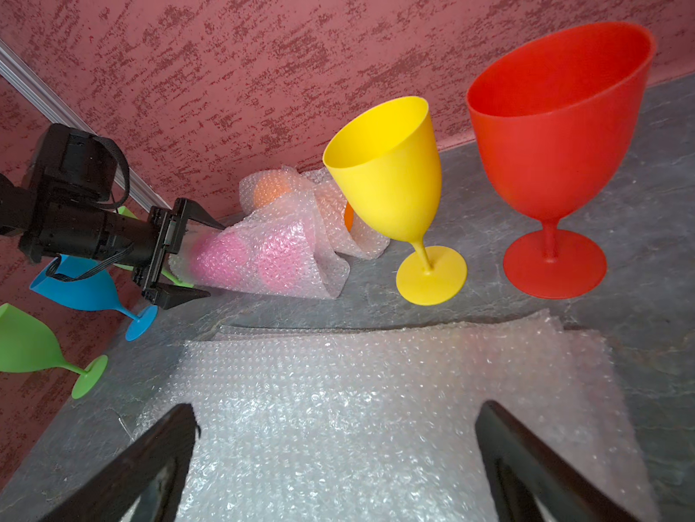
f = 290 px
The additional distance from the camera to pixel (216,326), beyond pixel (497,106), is 22.8 cm.
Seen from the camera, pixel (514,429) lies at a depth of 8.5 cm.
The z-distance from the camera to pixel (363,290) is 35.6 cm.
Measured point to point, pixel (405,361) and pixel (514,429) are 16.8 cm apart.
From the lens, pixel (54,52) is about 49.6 cm away.
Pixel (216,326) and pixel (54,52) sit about 56.4 cm from each other.
